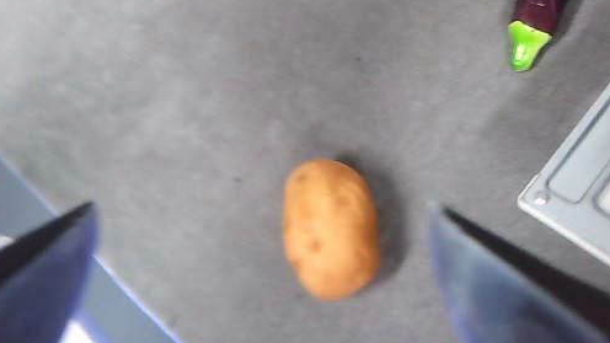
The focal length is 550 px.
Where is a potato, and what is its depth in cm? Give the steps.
Position in the image: (332, 228)
Endpoints: (325, 158), (336, 299)
Size in the image = sqrt((336 - 325)^2 + (299 - 158)^2) = 141 px
Real size ≈ 9.0 cm
Depth = focal length * real size / size in the image = 550 * 9.0 / 141 = 35.1 cm
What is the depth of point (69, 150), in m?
0.525
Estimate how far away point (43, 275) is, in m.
0.100
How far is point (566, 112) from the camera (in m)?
0.364
